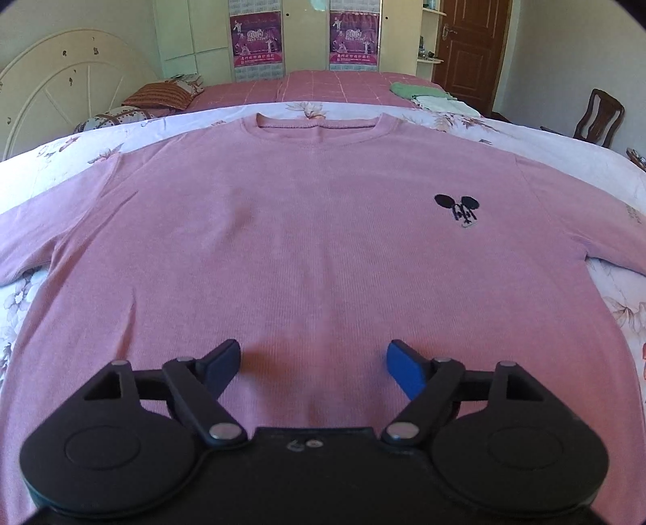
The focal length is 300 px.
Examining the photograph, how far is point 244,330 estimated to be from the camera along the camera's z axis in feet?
0.53

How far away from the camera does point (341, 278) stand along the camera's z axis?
0.617 feet

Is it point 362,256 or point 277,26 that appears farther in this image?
point 277,26

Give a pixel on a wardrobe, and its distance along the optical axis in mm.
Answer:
(201, 36), 1604 mm

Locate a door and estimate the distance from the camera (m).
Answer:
(468, 48), 2.029 m

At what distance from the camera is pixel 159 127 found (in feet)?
1.22

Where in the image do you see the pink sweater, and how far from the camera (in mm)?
[306, 225], 219 mm

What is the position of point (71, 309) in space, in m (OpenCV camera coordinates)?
(-0.181, 0.028, 0.165)

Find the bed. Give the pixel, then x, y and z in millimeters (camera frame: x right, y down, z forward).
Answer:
(504, 133), at (301, -221, 375)

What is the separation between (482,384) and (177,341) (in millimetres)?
152

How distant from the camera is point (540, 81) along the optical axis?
173.4 cm

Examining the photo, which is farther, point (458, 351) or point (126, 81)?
point (126, 81)

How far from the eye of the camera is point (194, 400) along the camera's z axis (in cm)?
7.0

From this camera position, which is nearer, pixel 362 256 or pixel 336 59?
pixel 362 256

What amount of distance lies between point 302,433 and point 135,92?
207.0cm

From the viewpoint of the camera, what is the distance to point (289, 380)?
14.4 centimetres

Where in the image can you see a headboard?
(60, 93)

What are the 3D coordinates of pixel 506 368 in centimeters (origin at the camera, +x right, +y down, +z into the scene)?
(6.4, 3.3, 8.2)

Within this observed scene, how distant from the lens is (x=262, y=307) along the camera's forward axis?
0.565 ft

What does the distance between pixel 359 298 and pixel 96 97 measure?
167.0cm

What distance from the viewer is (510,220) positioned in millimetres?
232

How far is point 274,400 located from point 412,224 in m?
0.16
